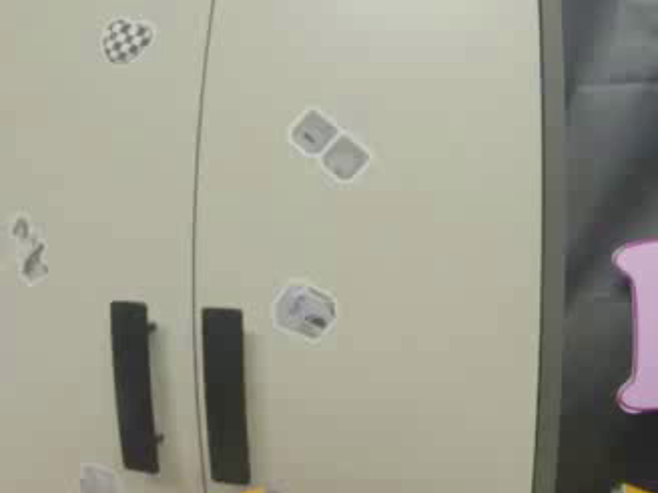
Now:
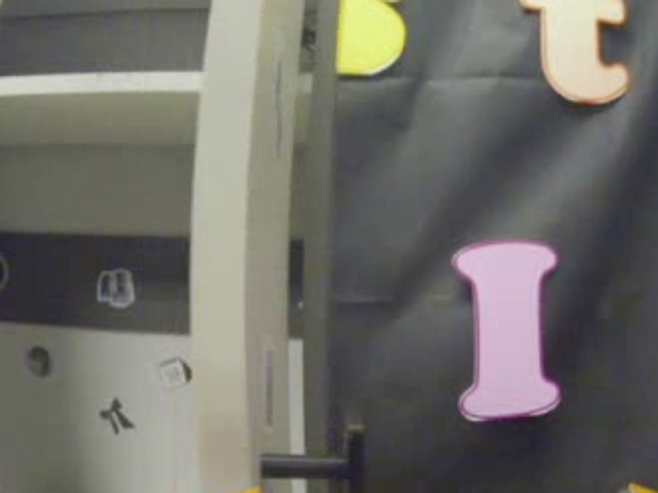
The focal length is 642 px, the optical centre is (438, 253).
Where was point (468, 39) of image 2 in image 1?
[613, 45]
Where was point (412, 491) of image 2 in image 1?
[588, 480]
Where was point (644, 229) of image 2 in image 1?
out of view
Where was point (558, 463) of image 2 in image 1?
out of view
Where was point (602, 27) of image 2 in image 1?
out of view
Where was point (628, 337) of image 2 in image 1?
out of view
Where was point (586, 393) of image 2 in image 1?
out of view
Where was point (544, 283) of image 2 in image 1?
out of view
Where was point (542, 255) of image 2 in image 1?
out of view
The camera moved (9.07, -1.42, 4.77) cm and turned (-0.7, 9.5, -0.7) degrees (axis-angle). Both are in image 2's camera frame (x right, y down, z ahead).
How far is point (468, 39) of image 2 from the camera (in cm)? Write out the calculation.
Same point in image 1: (613, 45)
Lens distortion: too large to triangulate
Depth by eye ≈ 104.5 cm
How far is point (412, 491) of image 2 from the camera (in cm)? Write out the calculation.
Same point in image 1: (588, 480)
Lens distortion: too large to triangulate
Depth by eye ≈ 98.5 cm
